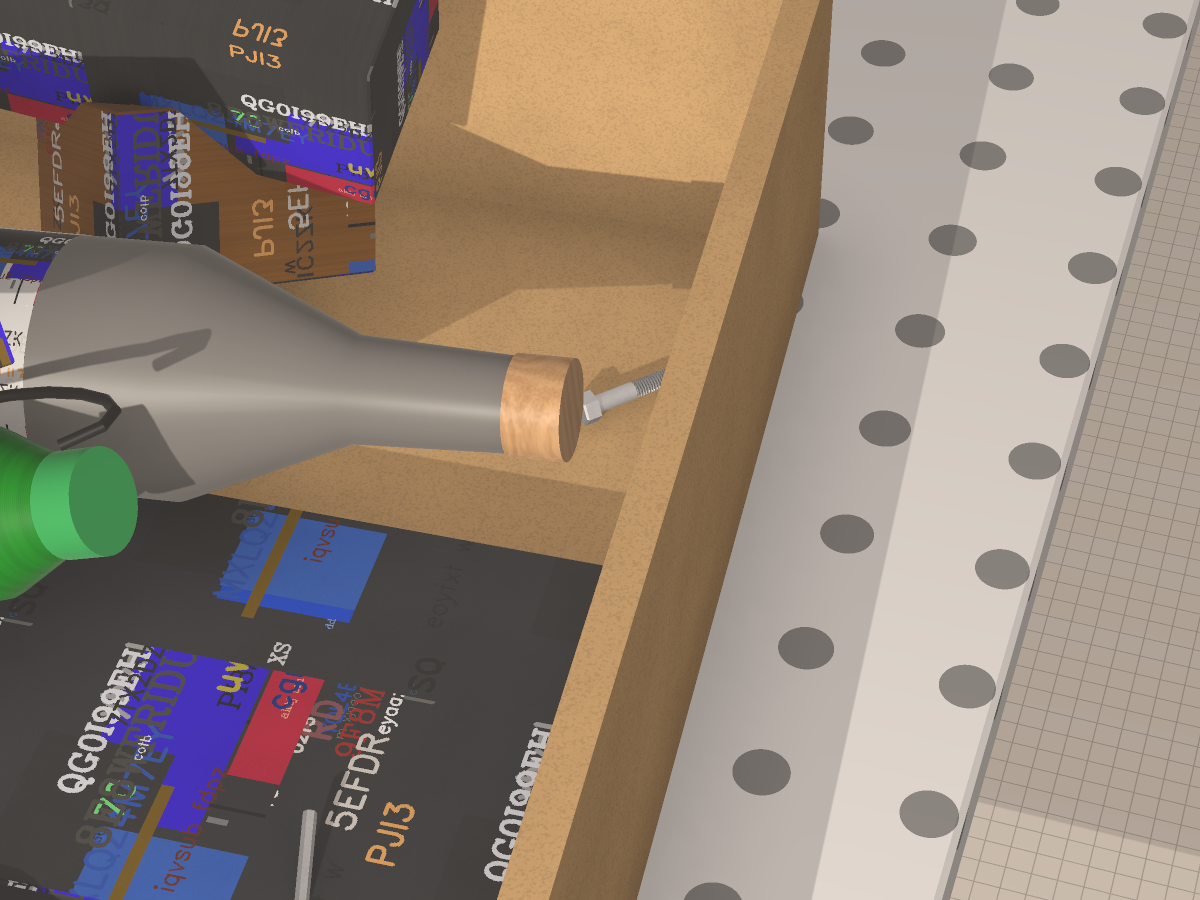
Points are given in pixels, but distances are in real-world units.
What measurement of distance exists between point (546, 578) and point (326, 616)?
65 mm

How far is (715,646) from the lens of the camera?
31.22 inches

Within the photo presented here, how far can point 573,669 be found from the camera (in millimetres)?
630

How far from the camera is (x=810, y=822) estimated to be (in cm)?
74.6

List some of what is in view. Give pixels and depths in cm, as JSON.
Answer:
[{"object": "bottle", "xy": [245, 369], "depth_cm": 74.9}]

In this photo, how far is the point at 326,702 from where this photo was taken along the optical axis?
0.748 m

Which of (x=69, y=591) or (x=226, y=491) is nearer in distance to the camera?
(x=69, y=591)

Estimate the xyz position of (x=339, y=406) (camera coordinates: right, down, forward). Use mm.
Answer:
(-74, -12, 755)

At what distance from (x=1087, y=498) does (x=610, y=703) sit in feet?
3.903

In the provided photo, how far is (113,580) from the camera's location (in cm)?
78.1

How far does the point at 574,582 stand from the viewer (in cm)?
77.9

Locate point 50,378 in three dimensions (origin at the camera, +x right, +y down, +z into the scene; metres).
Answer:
(-0.155, -0.020, 0.749)

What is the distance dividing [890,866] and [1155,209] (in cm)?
132.5

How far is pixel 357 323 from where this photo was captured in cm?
89.2

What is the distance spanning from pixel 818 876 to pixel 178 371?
0.228m

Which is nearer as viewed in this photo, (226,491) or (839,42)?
(226,491)

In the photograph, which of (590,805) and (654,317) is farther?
(654,317)

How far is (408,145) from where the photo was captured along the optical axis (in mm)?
927
